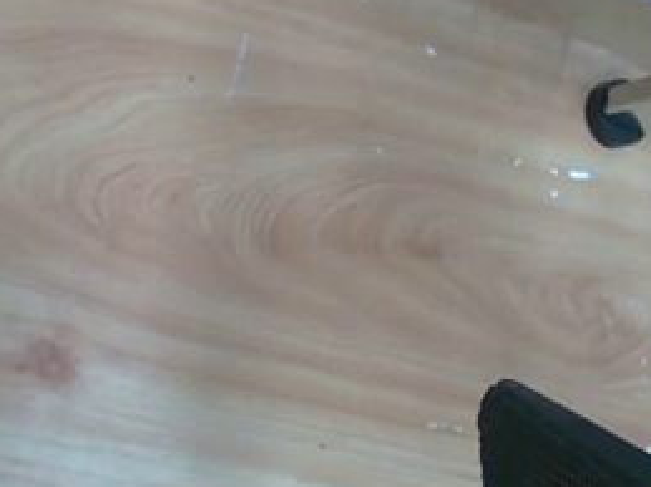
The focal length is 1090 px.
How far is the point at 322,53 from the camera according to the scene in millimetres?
340

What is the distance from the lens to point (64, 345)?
28.7 centimetres

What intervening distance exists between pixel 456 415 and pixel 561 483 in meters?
0.23

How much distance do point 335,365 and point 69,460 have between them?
0.09 metres

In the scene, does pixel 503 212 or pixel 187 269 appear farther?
pixel 503 212

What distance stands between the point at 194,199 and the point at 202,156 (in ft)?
0.04

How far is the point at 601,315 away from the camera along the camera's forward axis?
0.39 m

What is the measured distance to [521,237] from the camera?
37.3 centimetres

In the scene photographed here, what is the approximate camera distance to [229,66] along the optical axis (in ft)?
1.06

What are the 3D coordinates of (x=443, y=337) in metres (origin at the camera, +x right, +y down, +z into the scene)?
(0.036, 0.030, 0.352)

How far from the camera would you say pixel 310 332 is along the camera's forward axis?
12.89 inches

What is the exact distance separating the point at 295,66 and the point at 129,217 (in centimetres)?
7.3

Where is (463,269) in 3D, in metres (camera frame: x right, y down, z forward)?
(0.042, 0.009, 0.359)

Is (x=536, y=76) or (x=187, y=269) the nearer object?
(x=187, y=269)

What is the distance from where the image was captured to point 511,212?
0.37 meters

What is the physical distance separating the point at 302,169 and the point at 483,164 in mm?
68

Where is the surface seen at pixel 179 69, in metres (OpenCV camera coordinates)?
(-0.043, -0.051, 0.314)

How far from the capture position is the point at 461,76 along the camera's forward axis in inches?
14.45

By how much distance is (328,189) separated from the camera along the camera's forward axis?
0.34 m

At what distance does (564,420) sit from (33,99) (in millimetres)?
202
